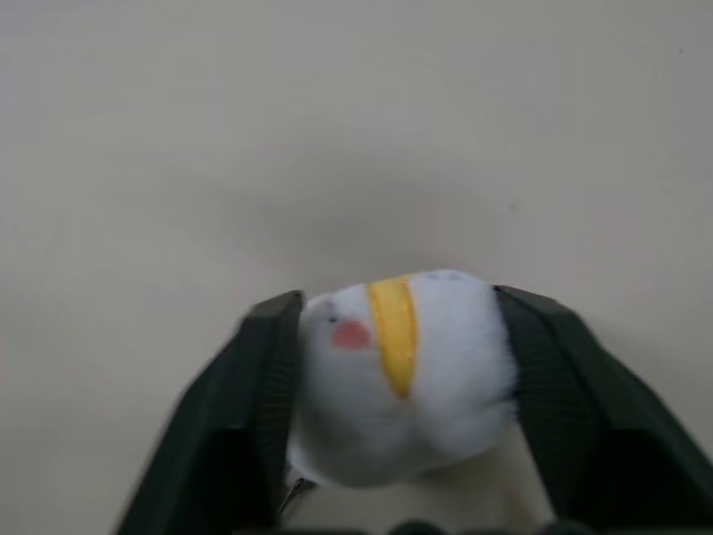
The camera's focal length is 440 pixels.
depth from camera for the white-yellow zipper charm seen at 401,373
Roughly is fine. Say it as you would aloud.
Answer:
Eighty-two millimetres
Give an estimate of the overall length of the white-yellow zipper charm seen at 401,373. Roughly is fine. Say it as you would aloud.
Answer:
Twenty-five millimetres
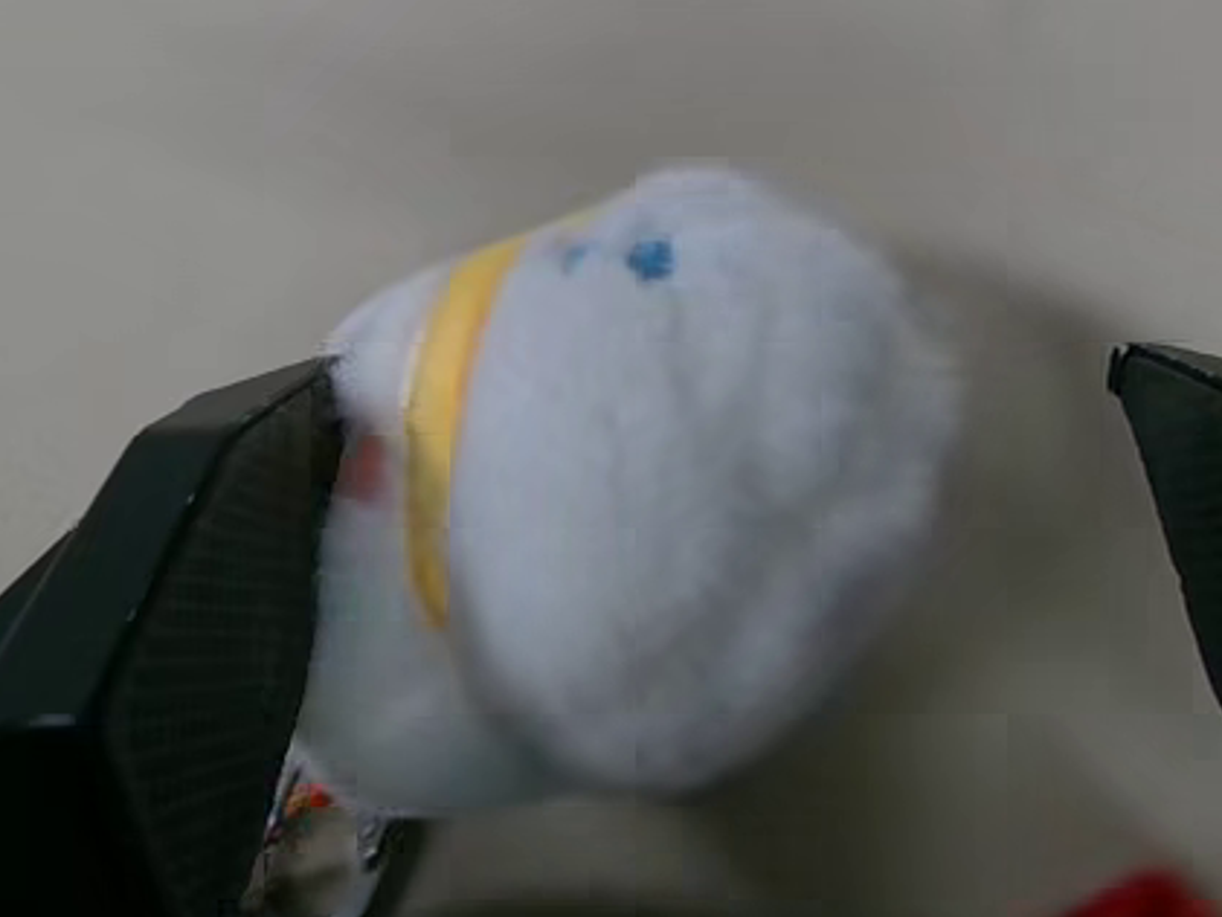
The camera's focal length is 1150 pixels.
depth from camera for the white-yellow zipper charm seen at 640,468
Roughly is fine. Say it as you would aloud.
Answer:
Eighty-nine millimetres
